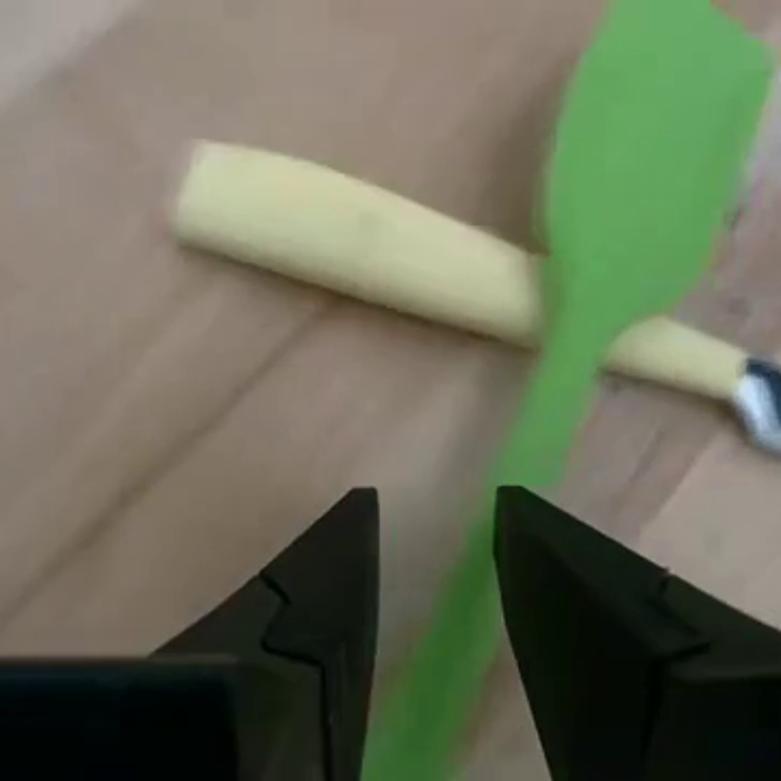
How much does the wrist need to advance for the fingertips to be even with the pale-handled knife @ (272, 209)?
1.3 cm
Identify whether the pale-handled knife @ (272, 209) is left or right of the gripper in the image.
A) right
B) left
B
